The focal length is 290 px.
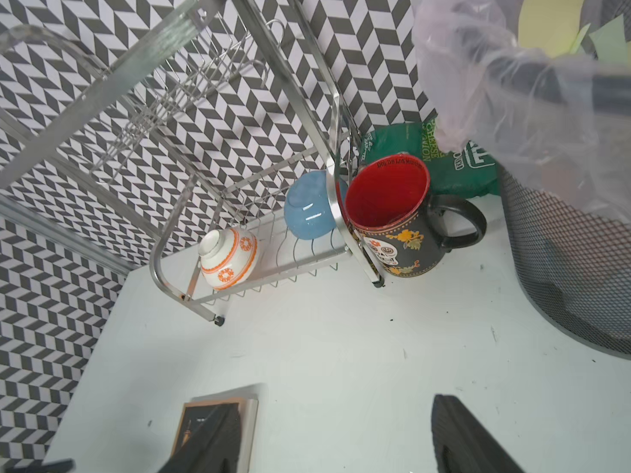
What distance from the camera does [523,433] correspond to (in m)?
0.26

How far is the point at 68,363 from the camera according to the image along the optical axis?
2.224 ft

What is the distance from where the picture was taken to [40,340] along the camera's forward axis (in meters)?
0.64

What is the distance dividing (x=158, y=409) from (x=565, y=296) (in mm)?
564

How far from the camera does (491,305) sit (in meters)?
0.32

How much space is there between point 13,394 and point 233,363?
0.55m

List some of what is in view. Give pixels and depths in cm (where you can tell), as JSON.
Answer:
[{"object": "lined mesh bin", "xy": [595, 289]}, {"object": "book", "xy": [251, 423], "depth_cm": 37.2}]

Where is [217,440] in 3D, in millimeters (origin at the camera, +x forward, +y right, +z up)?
(68, -24, -46)

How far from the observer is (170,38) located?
0.18 m

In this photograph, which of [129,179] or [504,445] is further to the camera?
[129,179]

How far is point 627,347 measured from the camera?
0.776 ft

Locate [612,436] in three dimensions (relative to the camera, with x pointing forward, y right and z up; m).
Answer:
(0.233, 0.235, -0.148)

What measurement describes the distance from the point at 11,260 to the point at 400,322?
0.84 metres

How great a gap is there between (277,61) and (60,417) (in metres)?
0.86

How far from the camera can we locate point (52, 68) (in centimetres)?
40.6

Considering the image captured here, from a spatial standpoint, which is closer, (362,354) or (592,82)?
(592,82)

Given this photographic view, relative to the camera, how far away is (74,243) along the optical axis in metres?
0.70

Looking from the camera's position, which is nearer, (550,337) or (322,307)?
(550,337)
